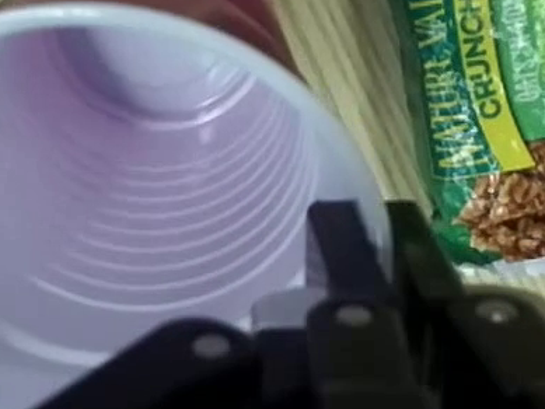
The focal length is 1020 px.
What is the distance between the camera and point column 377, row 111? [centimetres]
27.7 cm.
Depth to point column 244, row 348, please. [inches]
4.7 in.
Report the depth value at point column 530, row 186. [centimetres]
26.0 cm.
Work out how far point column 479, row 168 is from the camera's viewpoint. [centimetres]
25.7 cm.
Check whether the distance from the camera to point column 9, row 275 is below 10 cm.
No.
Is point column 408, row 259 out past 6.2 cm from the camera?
Yes.
